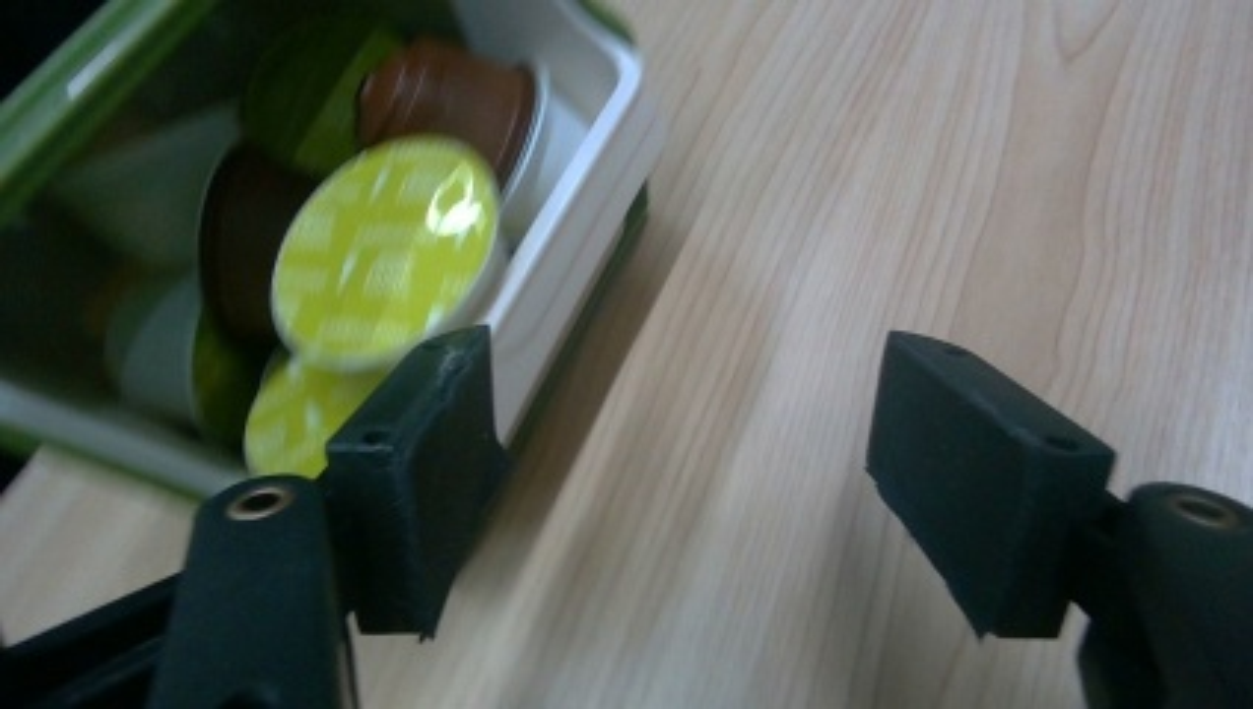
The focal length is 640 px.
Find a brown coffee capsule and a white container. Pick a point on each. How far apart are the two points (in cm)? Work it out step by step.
Brown coffee capsule: at (435, 90), depth ≈ 15.8 cm
White container: at (545, 36), depth ≈ 16.8 cm
Offset in the image plane ≈ 3.1 cm
Depth offset = 16.8 - 15.8 = 1.0 cm
Straight-line distance = sqrt(offset in the image plane^2 + depth offset^2) = sqrt(3.1^2 + 1.0^2) = 3.3 cm
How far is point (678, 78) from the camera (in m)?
0.264
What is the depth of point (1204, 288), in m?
0.130
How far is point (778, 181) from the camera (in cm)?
20.4
